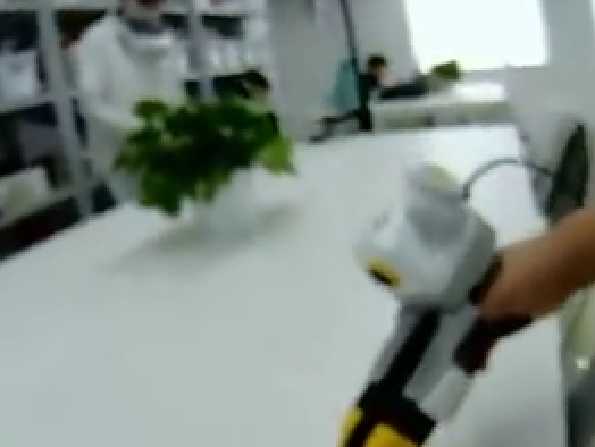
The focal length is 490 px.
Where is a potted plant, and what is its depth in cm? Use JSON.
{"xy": [194, 153], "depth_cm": 88.2}
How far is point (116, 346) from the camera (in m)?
0.611
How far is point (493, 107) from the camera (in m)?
2.804
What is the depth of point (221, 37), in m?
3.867
